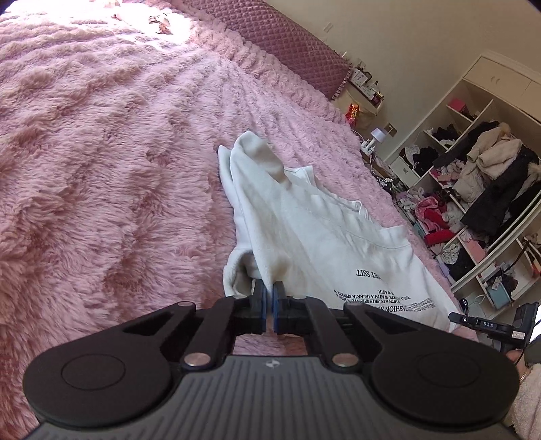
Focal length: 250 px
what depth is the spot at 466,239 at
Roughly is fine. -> around 172 cm
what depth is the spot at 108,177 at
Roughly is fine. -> around 18 cm
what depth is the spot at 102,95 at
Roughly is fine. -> around 24 cm
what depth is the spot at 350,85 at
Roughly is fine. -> around 185 cm
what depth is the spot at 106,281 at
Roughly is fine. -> around 13 cm
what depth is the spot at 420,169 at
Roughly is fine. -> around 239 cm
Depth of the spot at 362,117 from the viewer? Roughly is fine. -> around 197 cm
